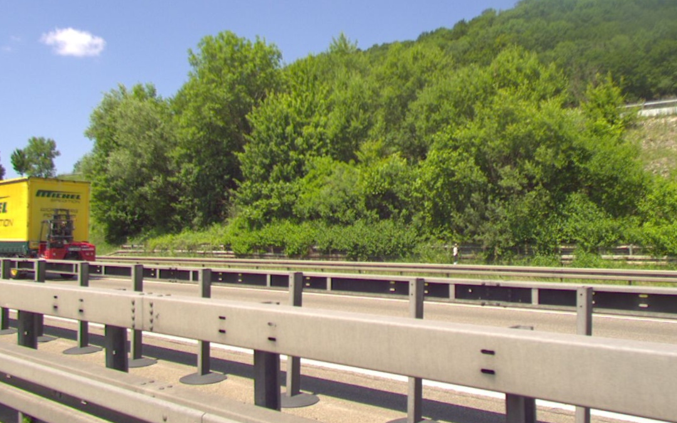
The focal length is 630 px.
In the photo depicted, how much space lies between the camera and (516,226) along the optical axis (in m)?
23.7

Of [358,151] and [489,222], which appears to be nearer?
[489,222]

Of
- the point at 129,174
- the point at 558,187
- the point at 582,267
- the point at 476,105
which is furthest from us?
the point at 129,174

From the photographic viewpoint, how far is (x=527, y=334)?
986 centimetres

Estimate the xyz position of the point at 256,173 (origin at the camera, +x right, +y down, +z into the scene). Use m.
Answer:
(-4.33, -1.93, 32.87)

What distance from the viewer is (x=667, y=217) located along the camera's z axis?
21.6 m

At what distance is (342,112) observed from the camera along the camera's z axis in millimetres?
33419

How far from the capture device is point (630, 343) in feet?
29.9

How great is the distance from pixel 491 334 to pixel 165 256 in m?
30.8

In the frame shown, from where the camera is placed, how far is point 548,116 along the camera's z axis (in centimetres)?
2334

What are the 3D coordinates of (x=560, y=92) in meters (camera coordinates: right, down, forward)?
(10.06, -5.25, 28.49)

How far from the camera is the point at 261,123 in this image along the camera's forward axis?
34.1 m

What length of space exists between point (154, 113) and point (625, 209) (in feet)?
93.8

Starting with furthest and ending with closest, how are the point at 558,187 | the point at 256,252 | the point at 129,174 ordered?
the point at 129,174 > the point at 256,252 > the point at 558,187

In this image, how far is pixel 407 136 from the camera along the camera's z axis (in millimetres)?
33379

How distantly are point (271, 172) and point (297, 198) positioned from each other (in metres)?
3.11

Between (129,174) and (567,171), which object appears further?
(129,174)

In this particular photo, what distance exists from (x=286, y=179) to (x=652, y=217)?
17919 mm

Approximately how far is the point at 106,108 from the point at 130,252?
42.8ft

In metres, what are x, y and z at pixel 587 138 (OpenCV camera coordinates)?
(8.92, -2.53, 22.44)

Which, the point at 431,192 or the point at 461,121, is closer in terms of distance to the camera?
the point at 431,192

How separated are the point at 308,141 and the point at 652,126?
17.9 m

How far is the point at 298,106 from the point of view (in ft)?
112
